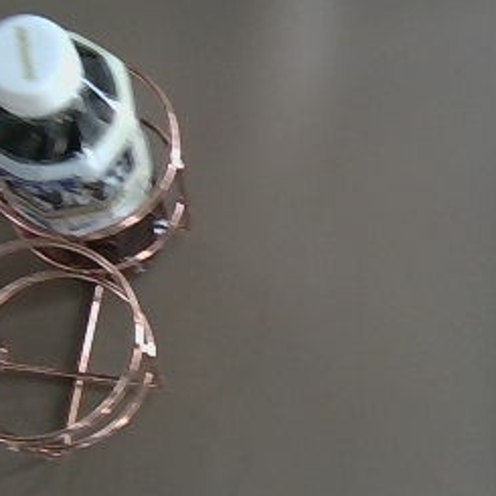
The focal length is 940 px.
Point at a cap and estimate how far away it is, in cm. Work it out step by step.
Position in the image: (31, 67)
Edges: (4, 19), (56, 112)
Size in the image = √((56 - 4)² + (112 - 19)²) = 107 px
Physical size ≈ 3.4 cm
Depth = focal length × physical size / size in the image = 940 × 3.4 / 107 = 29.9 cm
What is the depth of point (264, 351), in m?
0.510
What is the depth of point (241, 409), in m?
0.502
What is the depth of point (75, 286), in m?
0.510
